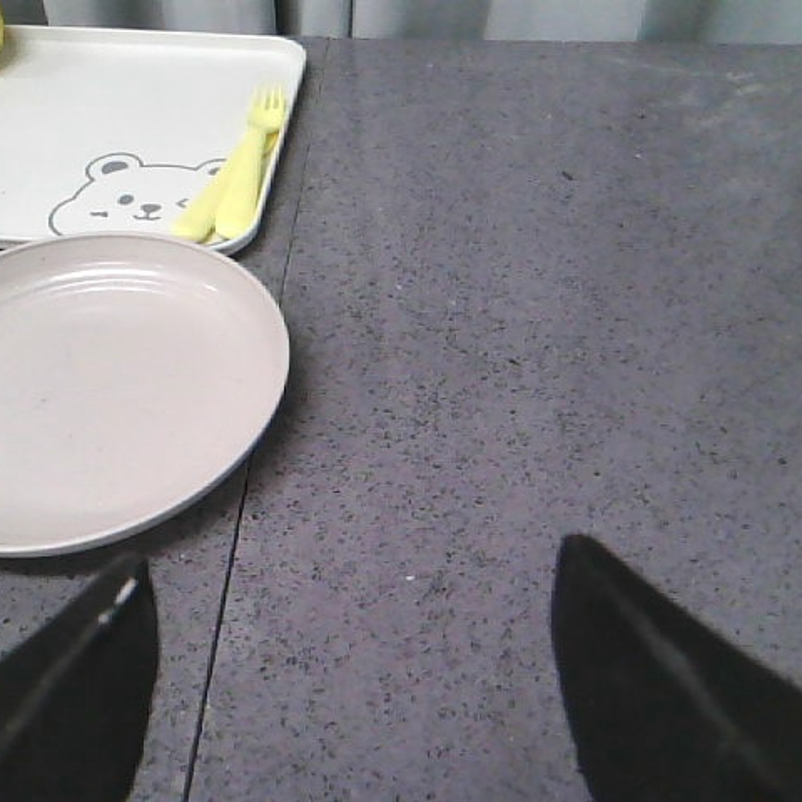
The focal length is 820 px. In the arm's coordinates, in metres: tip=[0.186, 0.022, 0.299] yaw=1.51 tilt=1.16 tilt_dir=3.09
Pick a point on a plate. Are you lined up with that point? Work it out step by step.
Plate: at (45, 405)
Where the gripper would land if lowered vertically: below the picture
Gap right in the picture ≈ -0.157 m
Gap up in the picture ≈ 0.217 m
Picture right, in the arm's axes = (cos(yaw), sin(yaw)) = (cos(1.51), sin(1.51)) = (0.061, 0.998)
Picture up, in the arm's axes = (-sin(yaw), cos(yaw)) = (-0.998, 0.061)
Move = gap right × picture right + gap up × picture up = -0.157 × (0.061, 0.998) + 0.217 × (-0.998, 0.061) = (-0.226, -0.143) m
Goal = tip + move = (0.186, 0.022) + (-0.226, -0.143) = (-0.040, -0.121) m
Distance to move = √((-0.226)² + (-0.143)²) = 0.267 m
Lined up (within 0.02 m)? 0.267 ≥ 0.02, so no
